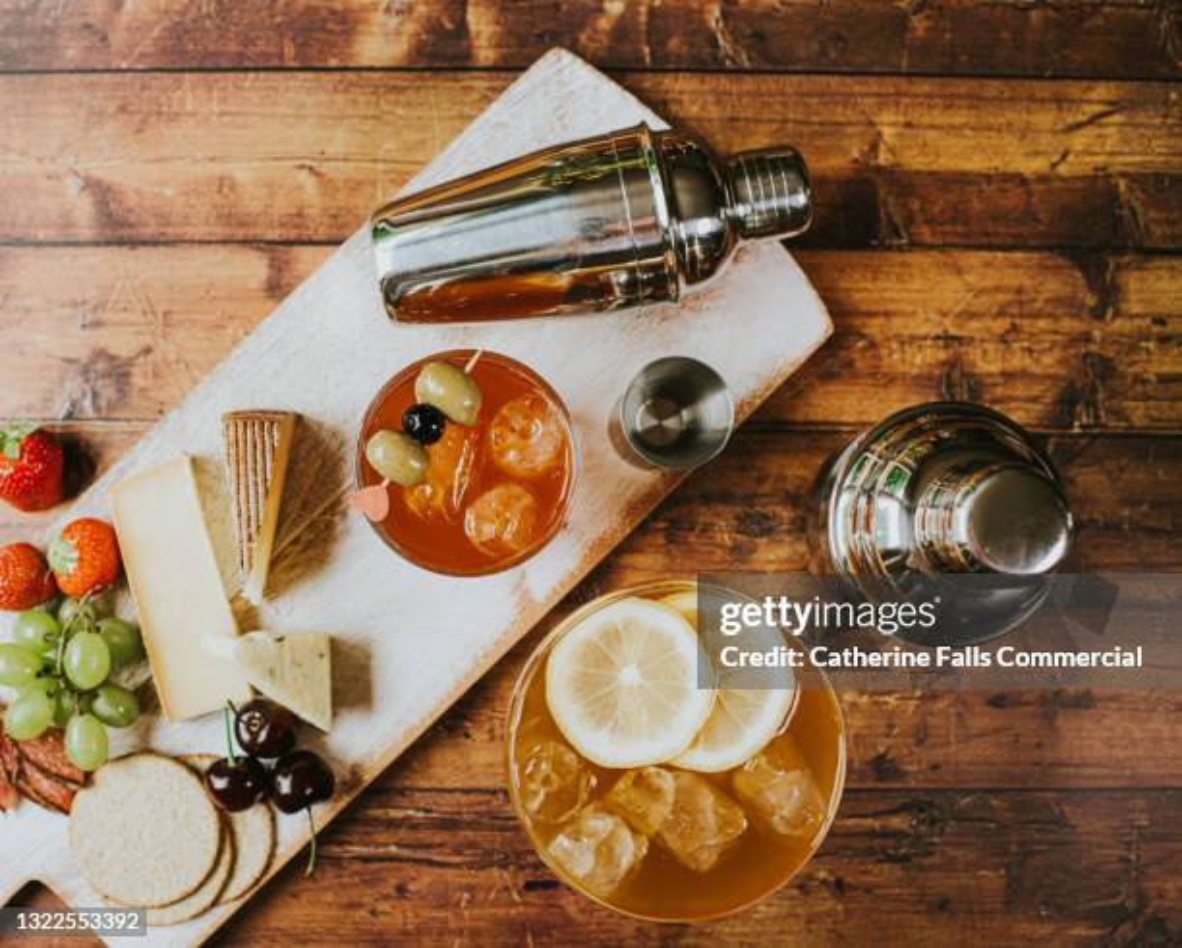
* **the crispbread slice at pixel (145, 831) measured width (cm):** 7
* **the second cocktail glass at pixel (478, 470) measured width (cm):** 9
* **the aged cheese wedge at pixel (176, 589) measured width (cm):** 4
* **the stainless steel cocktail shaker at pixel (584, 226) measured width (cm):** 7
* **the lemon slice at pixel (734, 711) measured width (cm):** 5
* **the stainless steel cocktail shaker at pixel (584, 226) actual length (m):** 0.18
